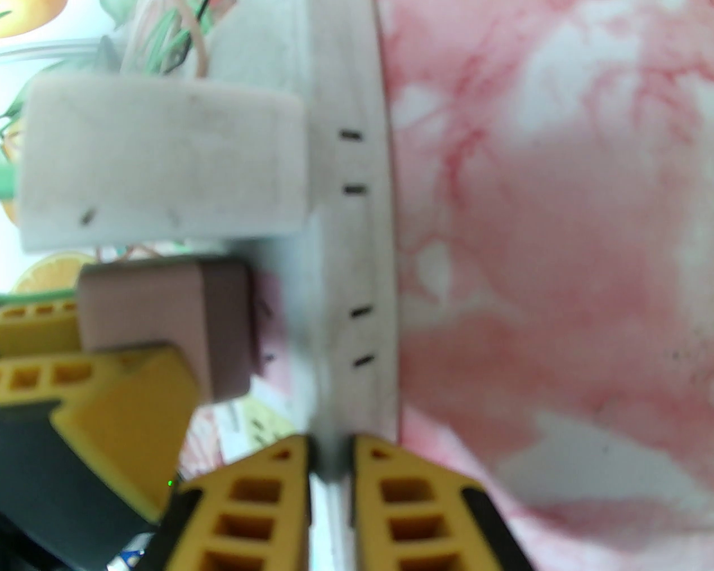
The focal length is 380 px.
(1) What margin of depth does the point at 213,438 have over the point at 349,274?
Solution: 0.167 meters.
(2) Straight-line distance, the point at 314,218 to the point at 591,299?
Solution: 0.061 meters.
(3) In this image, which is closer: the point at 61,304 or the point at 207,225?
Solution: The point at 207,225.
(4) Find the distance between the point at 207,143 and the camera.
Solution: 0.064 meters.
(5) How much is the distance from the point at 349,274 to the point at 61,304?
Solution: 0.091 meters.
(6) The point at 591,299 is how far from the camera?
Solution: 0.064 meters.
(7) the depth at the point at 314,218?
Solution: 0.080 meters.
